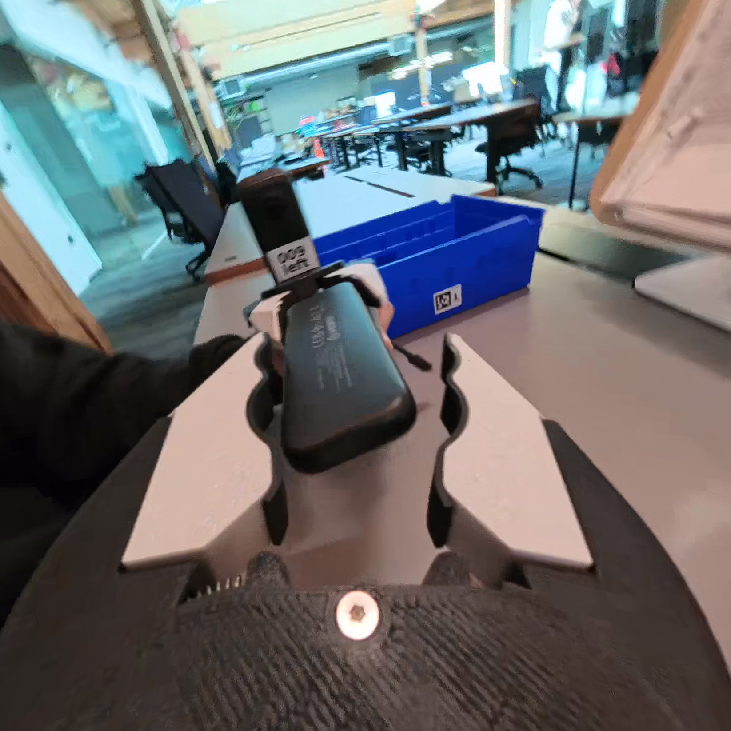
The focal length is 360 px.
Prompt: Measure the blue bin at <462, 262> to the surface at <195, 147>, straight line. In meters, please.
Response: 5.27

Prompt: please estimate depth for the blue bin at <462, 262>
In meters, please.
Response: 0.44

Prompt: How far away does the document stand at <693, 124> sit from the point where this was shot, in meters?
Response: 0.33

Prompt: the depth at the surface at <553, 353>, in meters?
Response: 0.38

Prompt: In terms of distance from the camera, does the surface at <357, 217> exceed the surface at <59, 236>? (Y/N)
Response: N.

